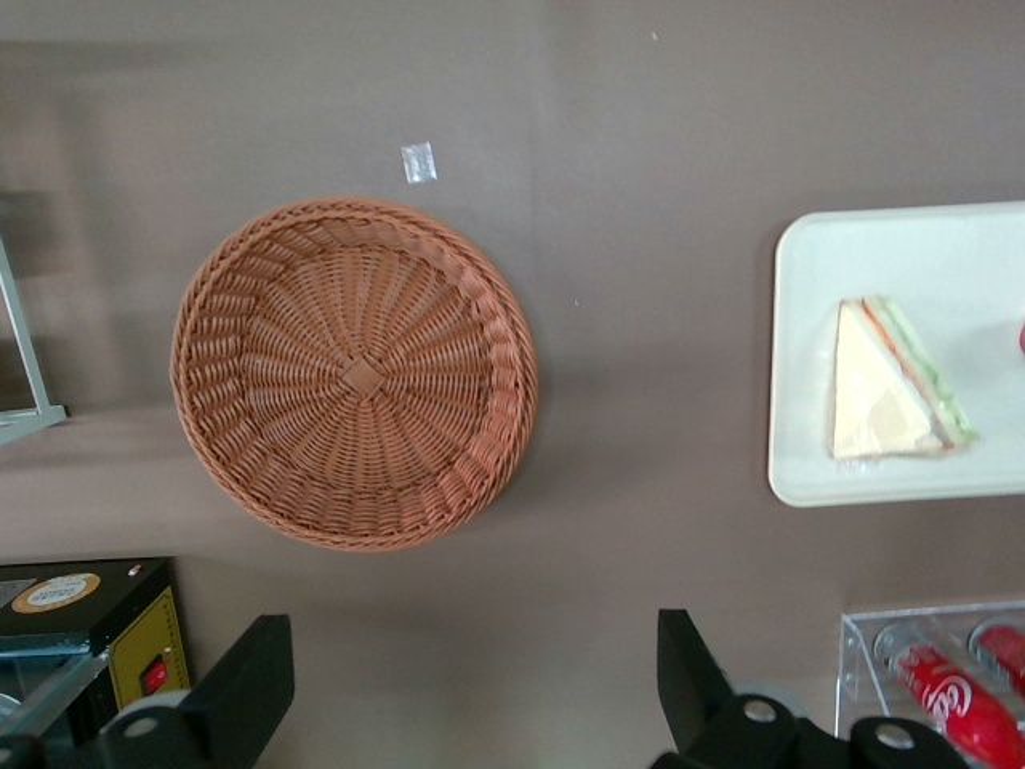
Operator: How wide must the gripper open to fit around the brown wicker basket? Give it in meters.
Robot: 0.292 m.
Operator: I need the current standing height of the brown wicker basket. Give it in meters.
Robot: 0.060 m.
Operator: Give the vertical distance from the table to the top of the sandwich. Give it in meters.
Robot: 0.053 m.
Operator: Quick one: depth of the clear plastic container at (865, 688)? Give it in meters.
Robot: 0.632 m.
